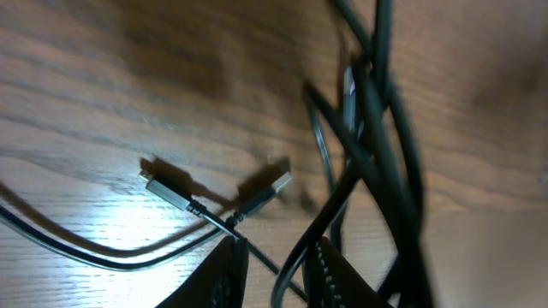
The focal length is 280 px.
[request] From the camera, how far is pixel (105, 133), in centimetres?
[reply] It's 12.1 cm away.
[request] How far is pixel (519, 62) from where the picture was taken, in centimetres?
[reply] Somewhere near 21.6 cm.
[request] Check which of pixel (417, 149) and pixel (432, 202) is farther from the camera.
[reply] pixel (432, 202)
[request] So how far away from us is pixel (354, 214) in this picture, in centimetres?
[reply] Approximately 19.8 cm.
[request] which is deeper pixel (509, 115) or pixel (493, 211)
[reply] Pixel (493, 211) is further away.
